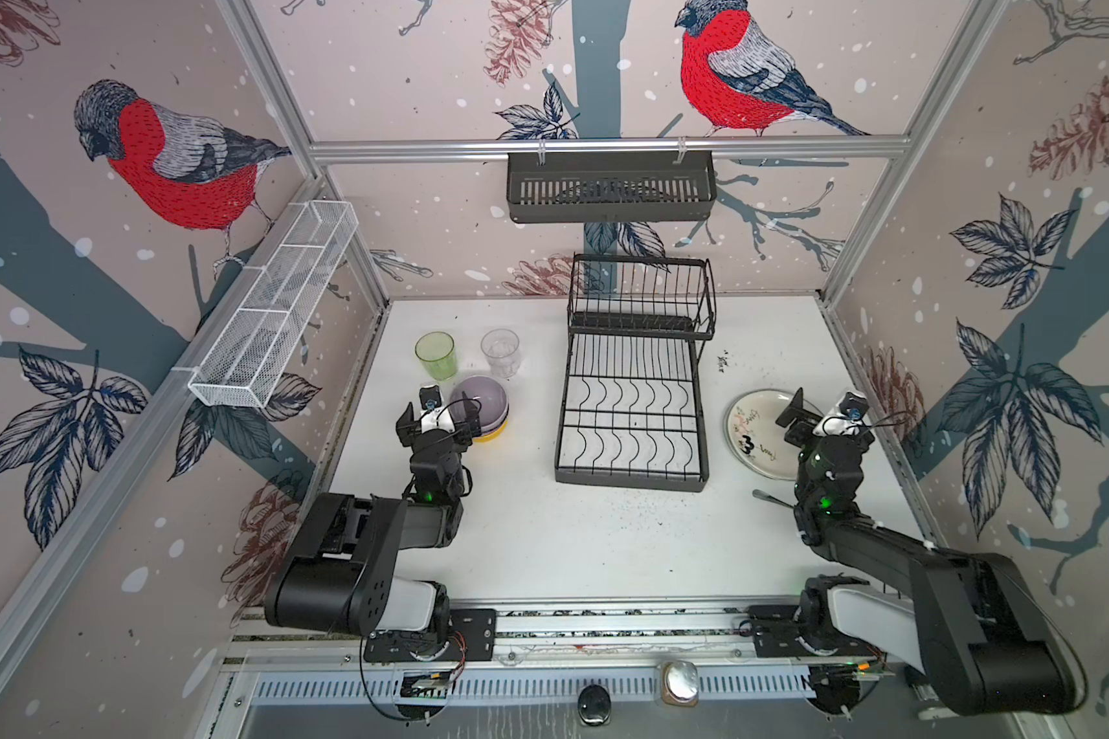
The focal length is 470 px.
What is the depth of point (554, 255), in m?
1.19
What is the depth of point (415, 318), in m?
1.21
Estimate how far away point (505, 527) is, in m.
0.86
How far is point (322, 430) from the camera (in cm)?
101.8
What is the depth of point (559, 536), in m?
0.85
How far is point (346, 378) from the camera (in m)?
1.13
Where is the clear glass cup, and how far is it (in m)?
(500, 348), 1.091 m
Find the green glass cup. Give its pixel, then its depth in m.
(436, 351), 1.019 m
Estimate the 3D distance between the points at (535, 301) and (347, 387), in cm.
50.4
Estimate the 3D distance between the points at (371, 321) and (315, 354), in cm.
26.3
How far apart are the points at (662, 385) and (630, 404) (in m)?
0.09
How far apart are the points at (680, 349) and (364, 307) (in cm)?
82.2
